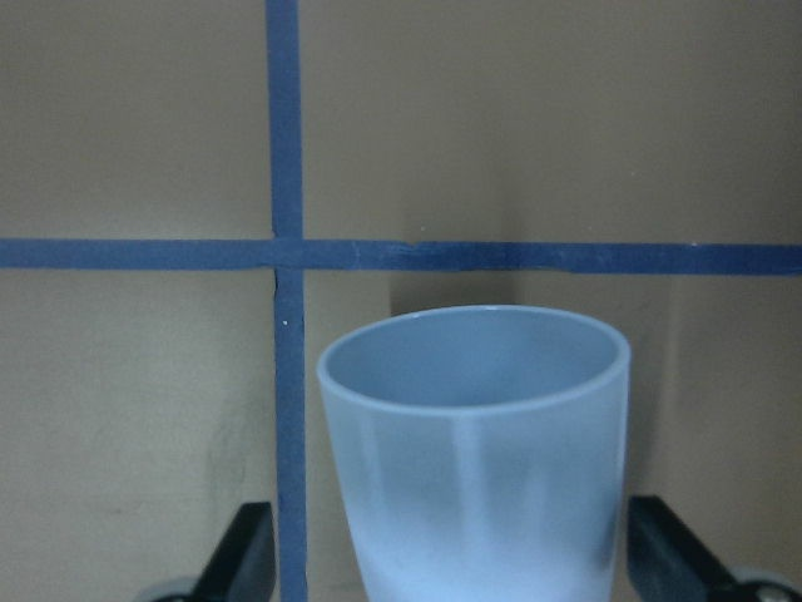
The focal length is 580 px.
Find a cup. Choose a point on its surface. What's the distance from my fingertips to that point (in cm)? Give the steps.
Where the fingertips would meet: pixel (447, 515), depth ≈ 16.0 cm
Cup: pixel (478, 417), depth ≈ 12.5 cm
Ahead = object depth − fingertip depth = 12.5 − 16.0 = -3.5 cm
Right of the fingertips ≈ 0.4 cm
Down from the fingertips ≈ -3.4 cm
Distance = √(ahead² + right² + down²) = √((-3.5)² + 0.4² + (-3.4)²) = 4.9 cm
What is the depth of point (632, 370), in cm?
19.3
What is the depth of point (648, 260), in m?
0.19
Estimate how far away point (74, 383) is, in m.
0.20
